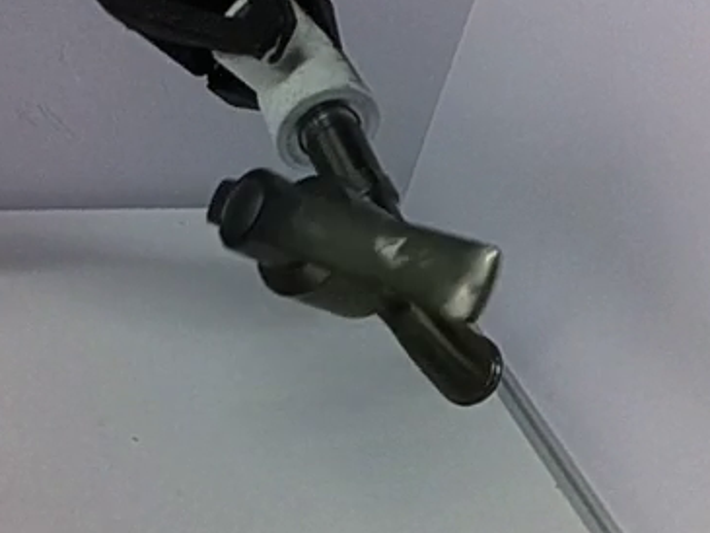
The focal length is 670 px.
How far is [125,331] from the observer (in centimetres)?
62.8

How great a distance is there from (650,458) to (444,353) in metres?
0.491

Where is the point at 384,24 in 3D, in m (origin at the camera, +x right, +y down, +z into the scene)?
(0.032, -0.292, 0.774)

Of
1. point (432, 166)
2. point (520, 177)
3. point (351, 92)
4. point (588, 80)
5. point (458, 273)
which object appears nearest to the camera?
point (458, 273)

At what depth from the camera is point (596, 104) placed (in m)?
0.618

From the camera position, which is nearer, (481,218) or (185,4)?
(185,4)

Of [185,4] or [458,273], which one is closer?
[458,273]

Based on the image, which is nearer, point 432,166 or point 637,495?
point 637,495

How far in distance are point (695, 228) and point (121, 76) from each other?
60.7cm

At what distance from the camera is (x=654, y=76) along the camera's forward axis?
55.0cm

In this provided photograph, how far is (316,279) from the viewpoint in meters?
0.161

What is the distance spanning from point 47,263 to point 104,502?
301mm

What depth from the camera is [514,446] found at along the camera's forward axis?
638 millimetres

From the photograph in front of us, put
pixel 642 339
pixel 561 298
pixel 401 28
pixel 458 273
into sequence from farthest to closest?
1. pixel 401 28
2. pixel 561 298
3. pixel 642 339
4. pixel 458 273

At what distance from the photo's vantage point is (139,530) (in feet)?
1.534

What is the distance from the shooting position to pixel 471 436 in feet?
2.084

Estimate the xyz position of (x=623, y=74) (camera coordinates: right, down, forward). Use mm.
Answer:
(252, -183, 583)

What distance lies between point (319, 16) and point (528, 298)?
0.516 metres

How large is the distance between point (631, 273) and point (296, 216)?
50.8 centimetres

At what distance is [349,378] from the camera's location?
65.9 centimetres

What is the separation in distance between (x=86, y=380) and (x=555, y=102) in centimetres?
54.1

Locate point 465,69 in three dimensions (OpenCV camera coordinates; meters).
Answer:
(0.138, -0.251, 0.816)

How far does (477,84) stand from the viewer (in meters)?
0.796
